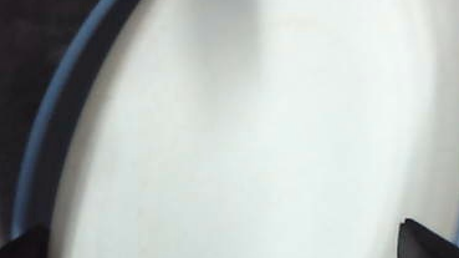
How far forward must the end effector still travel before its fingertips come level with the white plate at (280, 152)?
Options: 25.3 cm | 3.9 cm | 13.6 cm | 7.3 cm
7.3 cm
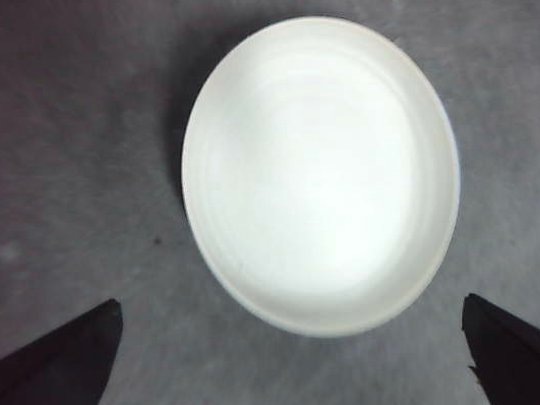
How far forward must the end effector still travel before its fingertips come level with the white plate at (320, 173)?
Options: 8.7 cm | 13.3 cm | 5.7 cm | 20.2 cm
20.2 cm
